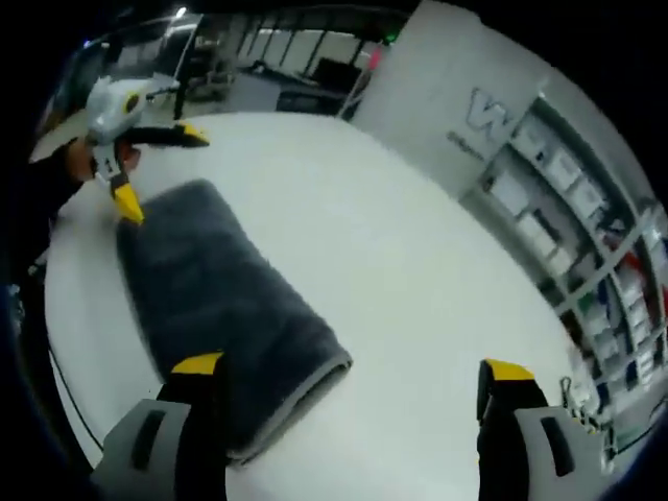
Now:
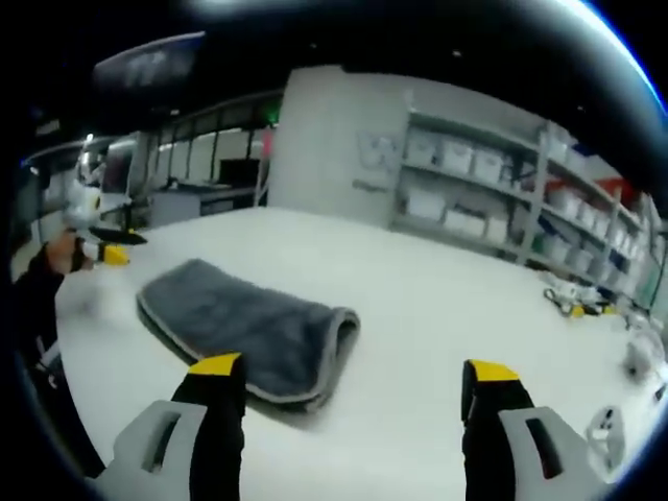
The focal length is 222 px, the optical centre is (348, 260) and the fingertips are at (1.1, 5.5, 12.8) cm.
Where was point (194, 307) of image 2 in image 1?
[164, 261]
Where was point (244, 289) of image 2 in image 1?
[230, 253]
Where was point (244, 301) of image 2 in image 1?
[220, 274]
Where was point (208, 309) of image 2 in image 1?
[174, 268]
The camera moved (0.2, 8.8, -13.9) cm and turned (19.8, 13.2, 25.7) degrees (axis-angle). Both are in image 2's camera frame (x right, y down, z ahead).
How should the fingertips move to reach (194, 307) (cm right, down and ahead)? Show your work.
Same point in image 1: (164, 261)
Lens distortion: too large to triangulate
Estimated depth ≈ 25.2 cm
Right of the camera ≈ -21.7 cm
Down from the camera ≈ 6.6 cm
Offset = (right, down, depth) - fingertips = (-21.7, 6.6, 25.2) - (1.1, 5.5, 12.8) = (-22.8, 1.1, 12.4) cm
Would closing now pinch that exact spot? no
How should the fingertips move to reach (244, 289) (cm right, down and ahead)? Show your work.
Same point in image 1: (230, 253)
Lens distortion: small
Without the rotation = (230, 253) rotated by (-19.8, -13.2, -25.7) degrees = (169, 419)
Shift in y = 419 - 289 = 130 px
Pixels from centre = 419 - 260 = 159 px
Depth = (focal length · move down - pixels from centre · move ahead) / shift = (222 · 8.8 - 159 · (-13.9)) / 130 = (1953.6 - (-2210.1)) / 130 = 4163.7 / 130 = 32.0 cm
Right of the camera ≈ -16.4 cm
Down from the camera ≈ 4.5 cm
Offset = (right, down, depth) - fingertips = (-16.4, 4.5, 32.0) - (1.1, 5.5, 12.8) = (-17.5, -1.0, 19.2) cm
Would closing now pinch that exact spot? no
